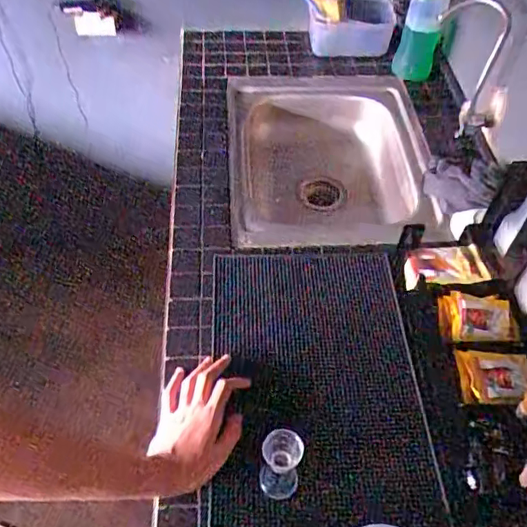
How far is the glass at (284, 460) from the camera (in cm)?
62.4
